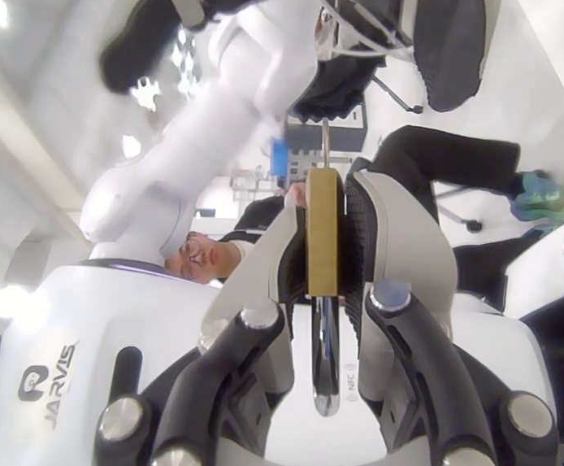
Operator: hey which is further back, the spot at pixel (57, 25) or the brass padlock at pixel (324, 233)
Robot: the spot at pixel (57, 25)
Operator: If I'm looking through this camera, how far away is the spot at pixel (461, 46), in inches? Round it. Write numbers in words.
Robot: four inches
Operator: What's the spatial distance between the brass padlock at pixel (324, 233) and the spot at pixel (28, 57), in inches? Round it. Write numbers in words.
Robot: two hundred three inches
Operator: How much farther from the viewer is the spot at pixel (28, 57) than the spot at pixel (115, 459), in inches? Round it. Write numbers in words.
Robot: one hundred sixty-one inches
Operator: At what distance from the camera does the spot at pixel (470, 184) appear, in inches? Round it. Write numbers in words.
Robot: forty-three inches
